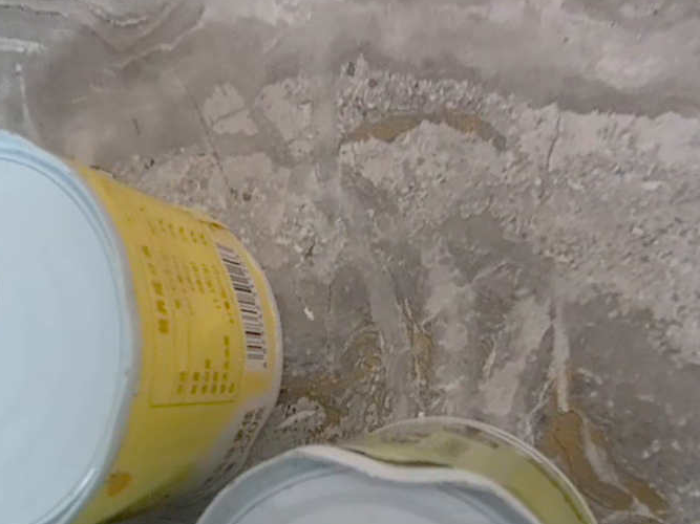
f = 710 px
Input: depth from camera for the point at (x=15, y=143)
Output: It's about 13.3 centimeters away.
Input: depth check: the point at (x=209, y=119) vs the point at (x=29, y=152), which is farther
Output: That would be the point at (x=209, y=119).
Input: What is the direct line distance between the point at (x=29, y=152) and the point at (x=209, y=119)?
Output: That's roughly 6.5 centimeters.
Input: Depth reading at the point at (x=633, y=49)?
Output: 15.8 centimeters.
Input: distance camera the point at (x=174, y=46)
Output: The point at (x=174, y=46) sits about 19.7 centimeters away.
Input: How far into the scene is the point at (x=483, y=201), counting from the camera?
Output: About 16.4 centimeters.
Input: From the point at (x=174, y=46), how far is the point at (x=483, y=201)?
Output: Somewhere around 9.3 centimeters.
